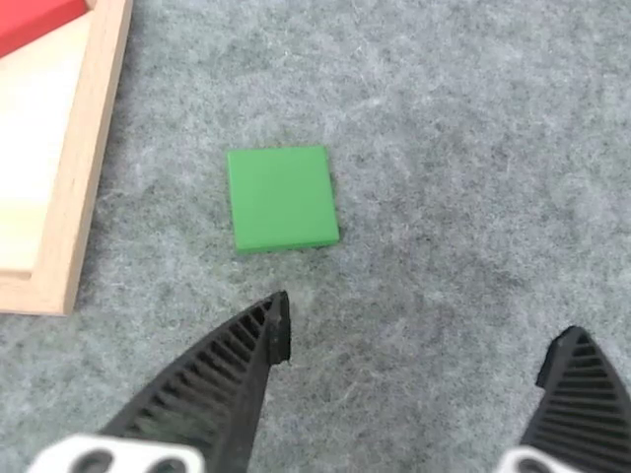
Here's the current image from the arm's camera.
how far the green square located at [282, 197] from the surface at [423, 126]
Answer in inches. A rough figure will do. Answer in a sentence.
Answer: The actual distance between the green square located at [282, 197] and the surface at [423, 126] is close to 3in.
If I'm looking through this camera, how far away is the surface at [422, 437]? Answer in inches. A rough figure will do. Answer in a sentence.
Answer: The surface at [422, 437] has a depth from the camera of 6in.
The tray located at [83, 168] and the surface at [484, 236]: distance? Answer in inches. A rough figure will do. Answer in a sentence.
Answer: The surface at [484, 236] lies at a distance from the tray located at [83, 168] of about 6in.
Quick one: depth of the green square located at [282, 197]? Answer in inches. A rough figure will do. Answer in a sentence.
Answer: The green square located at [282, 197] lies at roughly 6in from the camera.
For this image, determine the depth of the surface at [359, 284]. Answer in inches. A rough figure will do. Use a full sentence.
Answer: The camera's distance to the surface at [359, 284] comes out to 6in.
